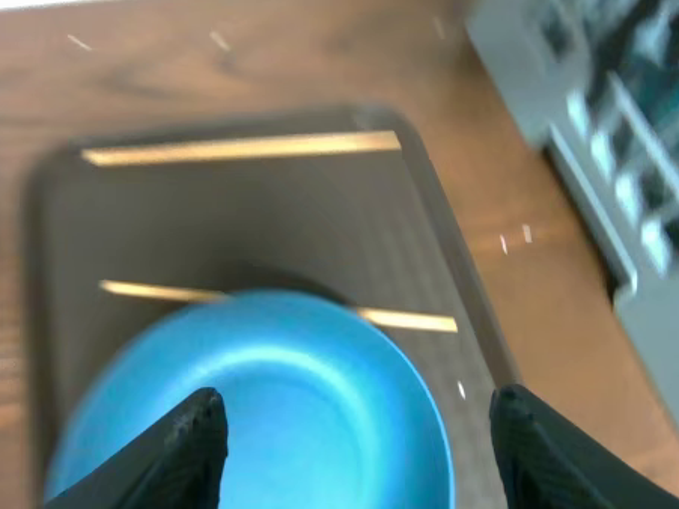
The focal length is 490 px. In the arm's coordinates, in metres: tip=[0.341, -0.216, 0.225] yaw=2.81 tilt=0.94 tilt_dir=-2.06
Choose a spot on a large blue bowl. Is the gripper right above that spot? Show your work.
Large blue bowl: pixel (337, 435)
Going straight down, the gripper lands at: (278, 460)
Gap right in the picture ≈ 0.037 m
Gap up in the picture ≈ 0.015 m
Picture right, in the arm's axes = (cos(yaw), sin(yaw)) = (cos(2.81), sin(2.81)) = (-0.946, 0.326)
Picture up, in the arm's axes = (-sin(yaw), cos(yaw)) = (-0.326, -0.946)
Move = gap right × picture right + gap up × picture up = 0.037 × (-0.946, 0.326) + 0.015 × (-0.326, -0.946) = (-0.040, -0.002) m
Target = tip + move = (0.341, -0.216) + (-0.040, -0.002) = (0.301, -0.218) m
Length of the move = √((-0.040)² + (-0.002)²) = 0.040 m
Lined up (within 0.02 m)? 0.040 ≥ 0.02, so no
